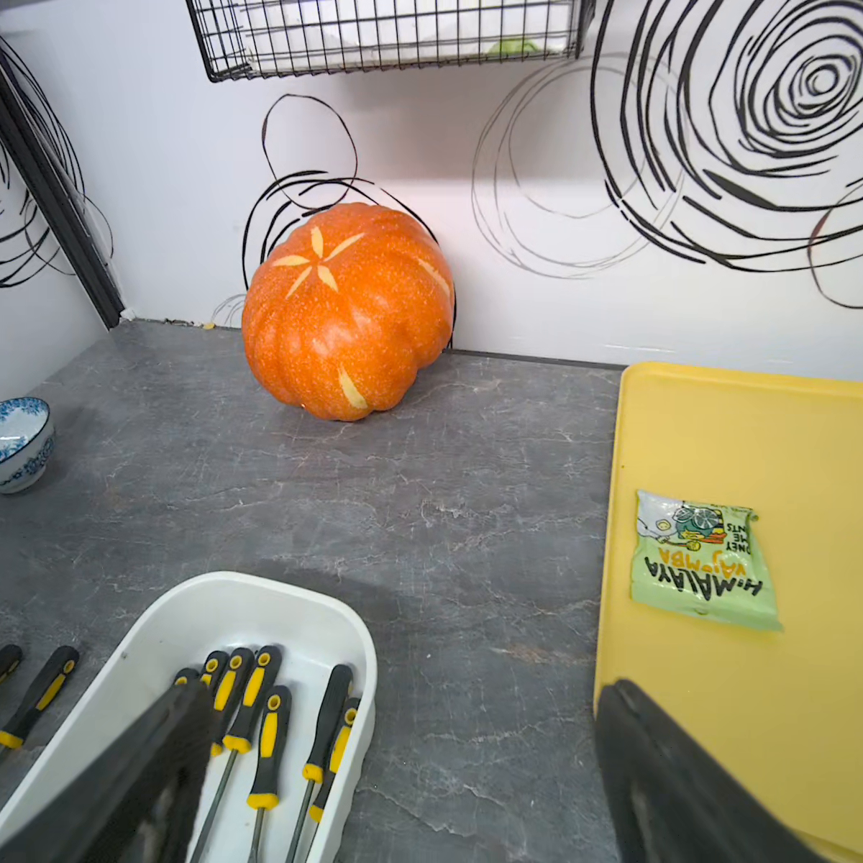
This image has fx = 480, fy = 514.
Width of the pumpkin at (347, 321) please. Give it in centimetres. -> Just about 21.5 cm.
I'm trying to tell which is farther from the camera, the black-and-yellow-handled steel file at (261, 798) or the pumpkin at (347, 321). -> The pumpkin is farther.
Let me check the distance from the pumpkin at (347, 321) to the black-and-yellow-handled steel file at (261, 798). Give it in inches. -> That's roughly 13.0 in.
